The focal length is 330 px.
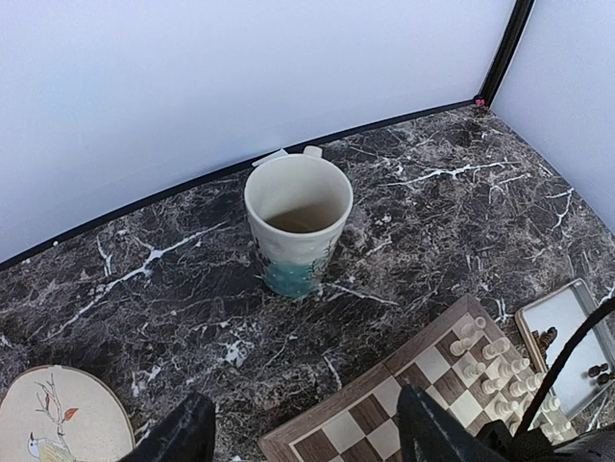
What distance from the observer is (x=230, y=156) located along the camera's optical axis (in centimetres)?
49.6

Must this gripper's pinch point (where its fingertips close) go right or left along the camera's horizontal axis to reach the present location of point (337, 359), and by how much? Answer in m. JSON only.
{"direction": "right", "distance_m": 0.038}

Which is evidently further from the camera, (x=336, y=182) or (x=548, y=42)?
(x=548, y=42)

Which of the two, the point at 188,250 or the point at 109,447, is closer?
the point at 109,447

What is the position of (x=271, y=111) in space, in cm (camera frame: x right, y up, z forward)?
(-4.1, 17.9, 46.7)

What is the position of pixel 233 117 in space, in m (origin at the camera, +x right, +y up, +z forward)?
(-0.093, 0.162, 0.444)

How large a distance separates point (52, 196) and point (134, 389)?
28.3 cm

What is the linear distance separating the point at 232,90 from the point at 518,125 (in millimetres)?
692

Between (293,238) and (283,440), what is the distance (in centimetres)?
18.1

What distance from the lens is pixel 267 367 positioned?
1.057 feet

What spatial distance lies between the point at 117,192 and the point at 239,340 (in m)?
0.281

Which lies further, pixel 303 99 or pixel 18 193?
pixel 303 99

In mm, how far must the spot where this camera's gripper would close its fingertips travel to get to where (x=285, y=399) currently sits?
240

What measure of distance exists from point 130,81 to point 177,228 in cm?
19.8

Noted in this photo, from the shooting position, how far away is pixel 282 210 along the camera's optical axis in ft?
1.129

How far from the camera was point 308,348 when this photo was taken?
33.6cm

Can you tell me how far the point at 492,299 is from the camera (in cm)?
37.5

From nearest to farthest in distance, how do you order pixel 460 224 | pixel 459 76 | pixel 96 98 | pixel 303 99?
pixel 96 98, pixel 460 224, pixel 303 99, pixel 459 76

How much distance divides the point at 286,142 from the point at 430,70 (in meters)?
0.326

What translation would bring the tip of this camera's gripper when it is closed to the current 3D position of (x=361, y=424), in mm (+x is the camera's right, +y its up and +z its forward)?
(55, -124, 174)

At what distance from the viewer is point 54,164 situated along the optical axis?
0.338 m

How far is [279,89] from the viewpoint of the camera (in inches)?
17.49

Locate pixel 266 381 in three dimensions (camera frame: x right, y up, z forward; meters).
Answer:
(-0.033, -0.152, 0.313)

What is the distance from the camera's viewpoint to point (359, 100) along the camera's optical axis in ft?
1.763

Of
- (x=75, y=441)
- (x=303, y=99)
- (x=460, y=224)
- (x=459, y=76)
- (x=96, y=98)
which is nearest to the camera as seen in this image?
(x=75, y=441)

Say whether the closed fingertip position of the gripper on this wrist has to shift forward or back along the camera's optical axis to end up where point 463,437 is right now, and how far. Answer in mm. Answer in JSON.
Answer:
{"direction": "back", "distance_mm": 32}

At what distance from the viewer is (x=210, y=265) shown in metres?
0.388
